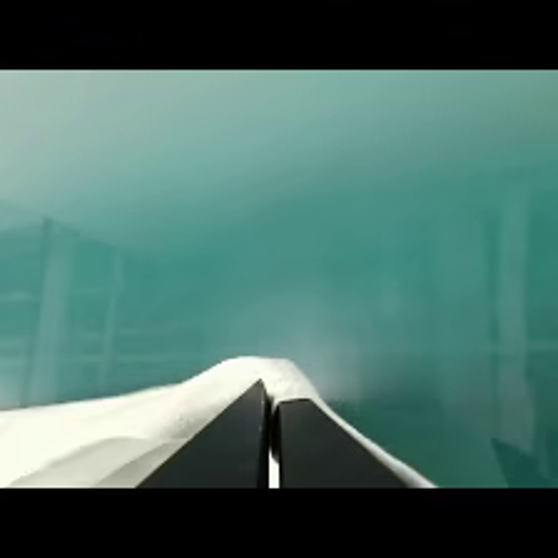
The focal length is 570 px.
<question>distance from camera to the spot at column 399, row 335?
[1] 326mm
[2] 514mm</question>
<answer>1</answer>
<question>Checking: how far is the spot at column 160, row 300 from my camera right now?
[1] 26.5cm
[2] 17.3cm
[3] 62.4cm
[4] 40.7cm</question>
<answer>4</answer>
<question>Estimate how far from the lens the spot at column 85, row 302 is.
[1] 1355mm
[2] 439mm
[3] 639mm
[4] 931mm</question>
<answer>2</answer>
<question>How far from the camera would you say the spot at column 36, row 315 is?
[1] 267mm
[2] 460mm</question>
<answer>2</answer>
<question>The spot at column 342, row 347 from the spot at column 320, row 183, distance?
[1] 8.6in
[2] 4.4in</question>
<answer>2</answer>
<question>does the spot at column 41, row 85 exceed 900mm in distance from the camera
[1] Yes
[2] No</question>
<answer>2</answer>
